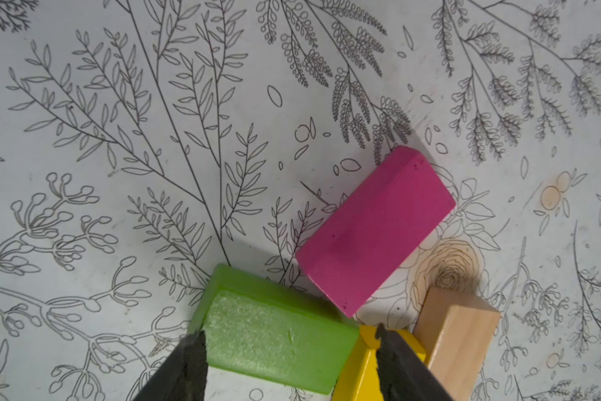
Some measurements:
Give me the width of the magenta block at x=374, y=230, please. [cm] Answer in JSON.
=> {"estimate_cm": 3.2}
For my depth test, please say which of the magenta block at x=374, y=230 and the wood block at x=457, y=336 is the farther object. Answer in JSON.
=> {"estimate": "wood block"}
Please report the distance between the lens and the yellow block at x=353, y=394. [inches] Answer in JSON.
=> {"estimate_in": 5.2}
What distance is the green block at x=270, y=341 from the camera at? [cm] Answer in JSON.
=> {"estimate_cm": 11.6}
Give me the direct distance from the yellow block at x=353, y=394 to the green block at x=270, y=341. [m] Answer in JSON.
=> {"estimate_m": 0.049}
